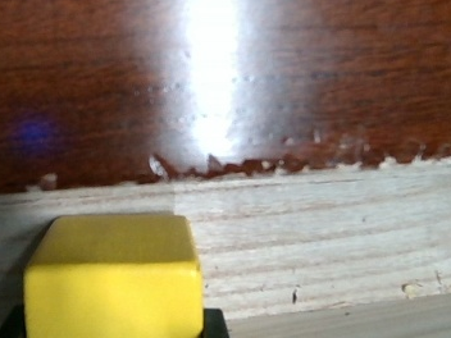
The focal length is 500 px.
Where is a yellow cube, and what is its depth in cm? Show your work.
Pixel: (114, 319)
Edge pixels: (25, 320), (203, 318)
Size in pixels = √((203 - 25)² + (320 - 318)²) = 178 px
Physical size ≈ 4.9 cm
Distance from the camera = focal length × physical size / size in pixels = 500 × 4.9 / 178 = 13.8 cm
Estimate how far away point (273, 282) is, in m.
0.205
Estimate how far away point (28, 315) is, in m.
0.136
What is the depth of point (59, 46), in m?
0.090
